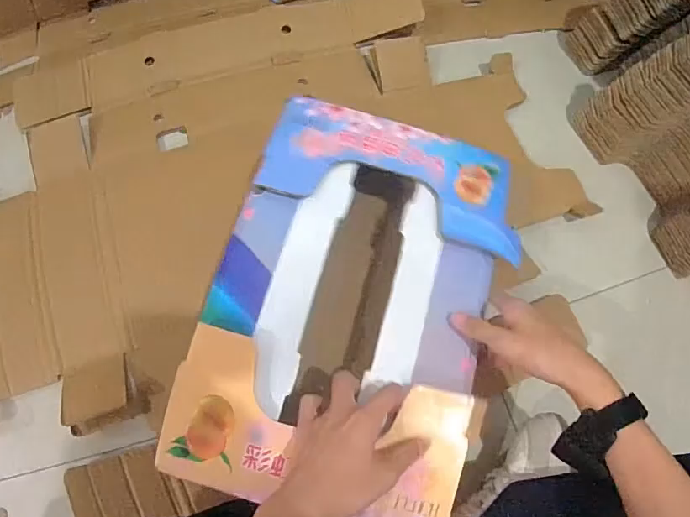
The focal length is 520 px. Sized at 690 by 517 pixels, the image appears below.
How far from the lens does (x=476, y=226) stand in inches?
19.16

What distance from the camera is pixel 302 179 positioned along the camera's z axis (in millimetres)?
497

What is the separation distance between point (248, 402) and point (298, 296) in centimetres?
10.6

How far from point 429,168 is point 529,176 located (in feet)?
0.732

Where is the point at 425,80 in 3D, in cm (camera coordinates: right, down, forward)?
(10.8, -25.6, 70.1)

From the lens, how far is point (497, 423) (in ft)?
1.758

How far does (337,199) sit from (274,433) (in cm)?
22.8

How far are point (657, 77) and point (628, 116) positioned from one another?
8.3cm

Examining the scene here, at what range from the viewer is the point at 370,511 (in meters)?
0.380

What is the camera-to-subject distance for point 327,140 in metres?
0.519

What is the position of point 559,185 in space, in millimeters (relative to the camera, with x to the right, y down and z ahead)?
(291, -105, 661)

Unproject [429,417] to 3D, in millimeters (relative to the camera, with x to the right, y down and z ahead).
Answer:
(66, 129, 401)

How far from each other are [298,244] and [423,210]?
4.91 inches

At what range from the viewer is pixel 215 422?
390 millimetres

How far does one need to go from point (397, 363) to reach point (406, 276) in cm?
8.2

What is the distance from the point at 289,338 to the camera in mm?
437

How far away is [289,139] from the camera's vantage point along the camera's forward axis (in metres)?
0.513

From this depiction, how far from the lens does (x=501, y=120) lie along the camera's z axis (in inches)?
27.42
